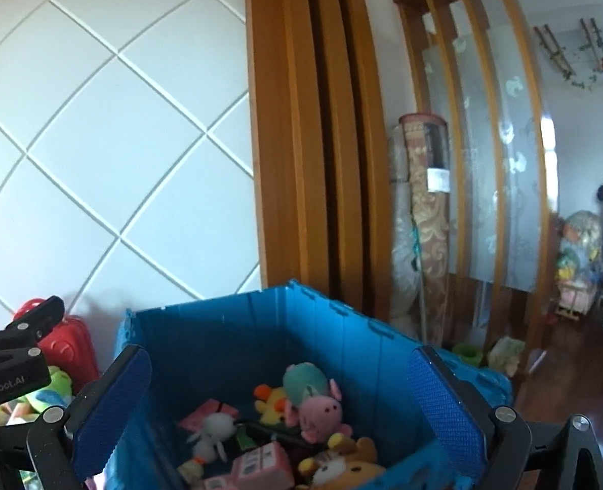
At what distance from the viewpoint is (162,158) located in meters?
0.853

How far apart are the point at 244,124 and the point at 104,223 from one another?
1.786 ft

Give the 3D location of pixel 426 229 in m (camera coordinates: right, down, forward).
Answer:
(0.505, -0.063, 1.196)

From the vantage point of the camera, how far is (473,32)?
105.1 centimetres

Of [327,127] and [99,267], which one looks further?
[327,127]

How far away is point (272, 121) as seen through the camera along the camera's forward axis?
2.954 feet

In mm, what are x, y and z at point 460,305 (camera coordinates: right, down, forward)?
(768, 282, 1346)

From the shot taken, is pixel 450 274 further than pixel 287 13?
Yes

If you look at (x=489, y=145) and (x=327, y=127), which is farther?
(x=489, y=145)

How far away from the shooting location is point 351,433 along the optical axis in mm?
484

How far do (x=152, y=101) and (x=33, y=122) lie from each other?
0.398m

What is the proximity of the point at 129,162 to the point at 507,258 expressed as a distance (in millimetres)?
1516

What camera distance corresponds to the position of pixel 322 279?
1002mm

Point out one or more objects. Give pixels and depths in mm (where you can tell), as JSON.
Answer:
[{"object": "pink plush", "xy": [324, 412], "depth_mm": 475}, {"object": "blue plastic crate", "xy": [235, 331], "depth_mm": 689}, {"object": "yellow duck", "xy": [273, 404], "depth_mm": 601}, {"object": "brown bear", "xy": [347, 470]}, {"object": "pink box", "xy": [263, 467], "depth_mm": 376}, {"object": "slatted wood screen", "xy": [478, 113], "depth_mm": 1170}]

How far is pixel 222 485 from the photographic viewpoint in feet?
1.265

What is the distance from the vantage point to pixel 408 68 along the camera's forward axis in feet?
4.309

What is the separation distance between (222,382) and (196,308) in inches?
7.53

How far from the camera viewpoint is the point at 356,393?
503mm
